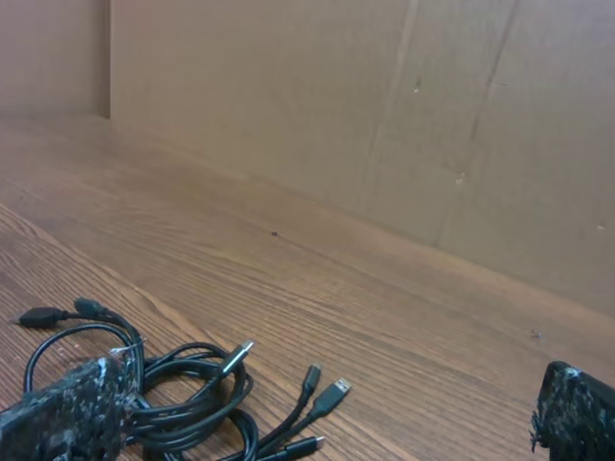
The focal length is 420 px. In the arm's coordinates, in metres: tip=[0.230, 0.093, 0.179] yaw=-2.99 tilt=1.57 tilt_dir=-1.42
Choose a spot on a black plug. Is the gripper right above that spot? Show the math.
Black plug: at (40, 318)
Going straight down, the gripper lands: below the image
Error right in the image ≈ -0.221 m
Error up in the image ≈ 0.213 m
Image right, in the arm's axes = (cos(yaw), sin(yaw)) = (cos(-2.99), sin(-2.99)) = (-0.989, -0.151)
Image up, in the arm's axes = (-sin(yaw), cos(yaw)) = (0.151, -0.989)
Move = error right × image right + error up × image up = -0.221 × (-0.989, -0.151) + 0.213 × (0.151, -0.989) = (0.251, -0.177) m
Target = tip + move = (0.230, 0.093) + (0.251, -0.177) = (0.481, -0.084) m
Length of the move = √(0.251² + (-0.177)²) = 0.307 m
Lined up (within 0.02 m)? 0.307 ≥ 0.02, so no
